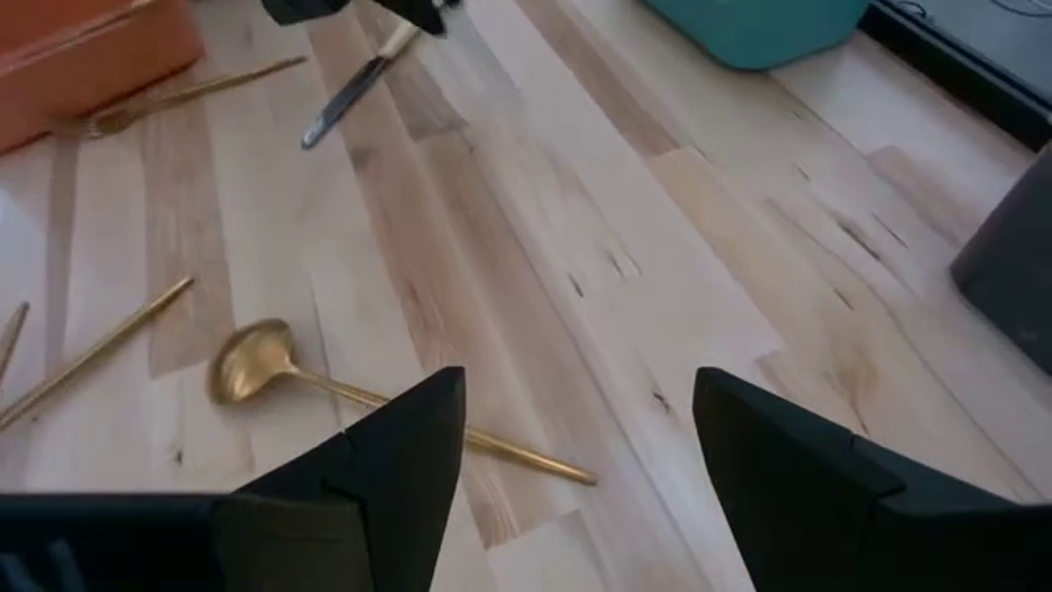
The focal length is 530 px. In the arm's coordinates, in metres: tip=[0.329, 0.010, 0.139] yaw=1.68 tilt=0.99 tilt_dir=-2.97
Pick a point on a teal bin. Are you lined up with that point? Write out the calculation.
Teal bin: pixel (758, 33)
Where the gripper would land if lowered straight down: (589, 539)
Offset right in the image ≈ 0.132 m
Offset up in the image ≈ 0.311 m
Image right, in the arm's axes = (cos(yaw), sin(yaw)) = (cos(1.68), sin(1.68)) = (-0.109, 0.994)
Image up, in the arm's axes = (-sin(yaw), cos(yaw)) = (-0.994, -0.109)
Move = offset right × image right + offset up × image up = 0.132 × (-0.109, 0.994) + 0.311 × (-0.994, -0.109) = (-0.324, 0.097) m
Target = tip + move = (0.329, 0.010) + (-0.324, 0.097) = (0.005, 0.107) m
Length of the move = √((-0.324)² + 0.097²) = 0.338 m
Lined up (within 0.02 m)? 0.338 ≥ 0.02, so no
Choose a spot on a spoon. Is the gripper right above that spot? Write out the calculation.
Spoon: pixel (253, 359)
Where the gripper would land if lowered straight down: (589, 539)
Offset right in the image ≈ -0.165 m
Offset up in the image ≈ 0.081 m
Image right, in the arm's axes = (cos(yaw), sin(yaw)) = (cos(1.68), sin(1.68)) = (-0.109, 0.994)
Image up, in the arm's axes = (-sin(yaw), cos(yaw)) = (-0.994, -0.109)
Move = offset right × image right + offset up × image up = -0.165 × (-0.109, 0.994) + 0.081 × (-0.994, -0.109) = (-0.063, -0.173) m
Target = tip + move = (0.329, 0.010) + (-0.063, -0.173) = (0.266, -0.163) m
Length of the move = √((-0.063)² + (-0.173)²) = 0.184 m
Lined up (within 0.02 m)? 0.184 ≥ 0.02, so no
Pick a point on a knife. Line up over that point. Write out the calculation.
Knife: pixel (359, 83)
Where the gripper would land if lowered straight down: (589, 539)
Offset right in the image ≈ -0.160 m
Offset up in the image ≈ 0.322 m
Image right, in the arm's axes = (cos(yaw), sin(yaw)) = (cos(1.68), sin(1.68)) = (-0.109, 0.994)
Image up, in the arm's axes = (-sin(yaw), cos(yaw)) = (-0.994, -0.109)
Move = offset right × image right + offset up × image up = -0.160 × (-0.109, 0.994) + 0.322 × (-0.994, -0.109) = (-0.303, -0.194) m
Target = tip + move = (0.329, 0.010) + (-0.303, -0.194) = (0.026, -0.184) m
Length of the move = √((-0.303)² + (-0.194)²) = 0.360 m
Lined up before the move (within 0.02 m)? 0.360 ≥ 0.02, so no
